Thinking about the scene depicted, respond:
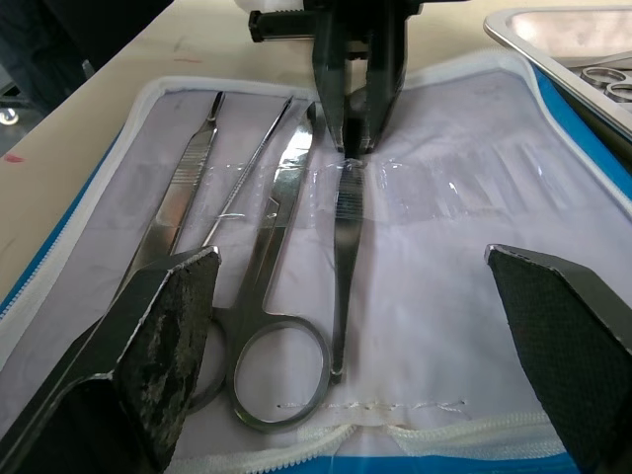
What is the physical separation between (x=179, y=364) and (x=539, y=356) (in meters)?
0.07

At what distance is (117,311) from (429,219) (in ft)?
0.29

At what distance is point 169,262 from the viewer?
0.08 m

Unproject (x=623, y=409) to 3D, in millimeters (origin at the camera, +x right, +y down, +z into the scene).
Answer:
(45, 26, 56)

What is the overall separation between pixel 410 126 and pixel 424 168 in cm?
2.5

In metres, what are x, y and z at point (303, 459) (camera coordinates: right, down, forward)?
(-0.002, 0.044, 0.074)

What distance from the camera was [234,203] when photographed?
12.4 cm

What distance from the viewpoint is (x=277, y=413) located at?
0.08 m

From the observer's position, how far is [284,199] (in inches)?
4.92

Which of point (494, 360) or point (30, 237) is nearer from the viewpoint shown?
point (494, 360)

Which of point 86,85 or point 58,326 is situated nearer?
point 58,326

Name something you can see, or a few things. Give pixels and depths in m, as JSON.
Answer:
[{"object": "flat handle", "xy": [189, 189], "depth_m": 0.128}]

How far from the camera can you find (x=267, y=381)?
0.289ft

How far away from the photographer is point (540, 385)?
7.6cm

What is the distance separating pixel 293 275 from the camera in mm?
107

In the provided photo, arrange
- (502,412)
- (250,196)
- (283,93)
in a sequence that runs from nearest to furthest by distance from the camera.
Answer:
(502,412), (250,196), (283,93)

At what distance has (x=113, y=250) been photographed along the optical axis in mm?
109

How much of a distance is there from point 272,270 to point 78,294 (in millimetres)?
50
